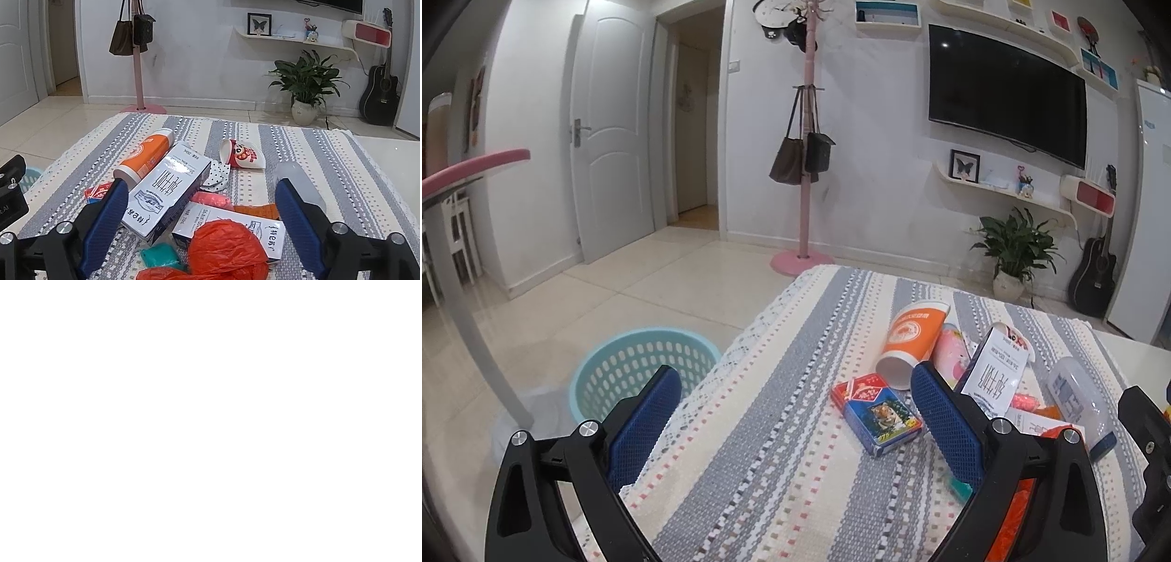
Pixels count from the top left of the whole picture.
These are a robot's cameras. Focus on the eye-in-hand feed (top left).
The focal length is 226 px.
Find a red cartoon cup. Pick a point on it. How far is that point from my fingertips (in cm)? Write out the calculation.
Where the fingertips would meet: at (206, 187), depth ≈ 12.9 cm
Red cartoon cup: at (242, 154), depth ≈ 39.7 cm
Forward = object depth − fingertip depth = 39.7 − 12.9 = 26.8 cm
Right of the fingertips ≈ 6.7 cm
Down from the fingertips ≈ 1.5 cm
Distance = √(forward² + right² + down²) = √(26.8² + 6.7² + 1.5²) = 27.7 cm
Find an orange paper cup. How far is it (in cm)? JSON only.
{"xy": [145, 158], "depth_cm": 34.1}
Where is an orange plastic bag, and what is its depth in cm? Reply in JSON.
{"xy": [204, 271], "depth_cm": 17.5}
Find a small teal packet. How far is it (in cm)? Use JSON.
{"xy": [160, 255], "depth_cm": 21.7}
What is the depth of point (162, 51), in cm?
166.9
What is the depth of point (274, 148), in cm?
47.7
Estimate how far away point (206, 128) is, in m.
0.554
